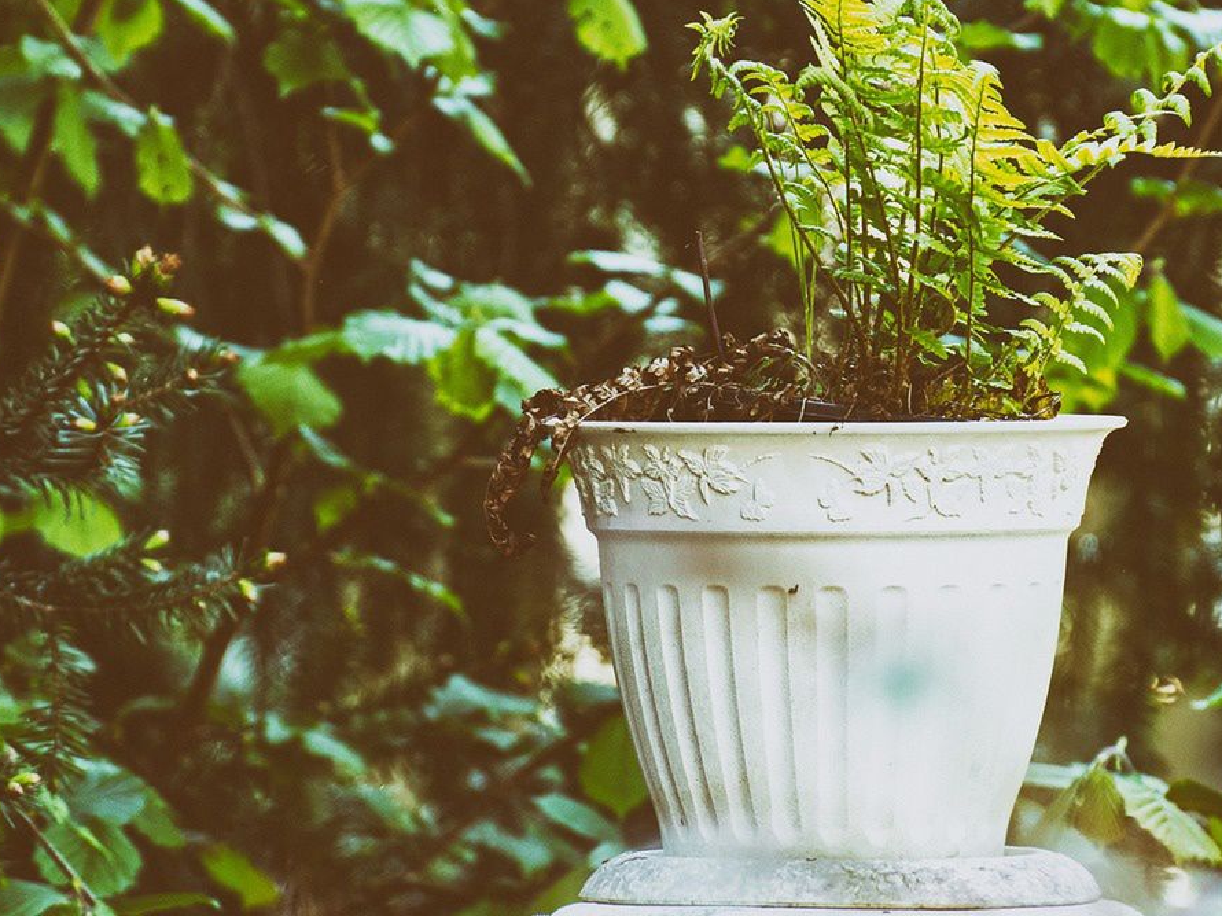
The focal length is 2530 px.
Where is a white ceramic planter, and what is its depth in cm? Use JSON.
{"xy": [836, 622], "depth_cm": 155.8}
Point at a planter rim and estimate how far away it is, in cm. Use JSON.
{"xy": [880, 426], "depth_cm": 154.0}
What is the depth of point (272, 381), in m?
2.21
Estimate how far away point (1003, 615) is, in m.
1.58
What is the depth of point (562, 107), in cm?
280.8
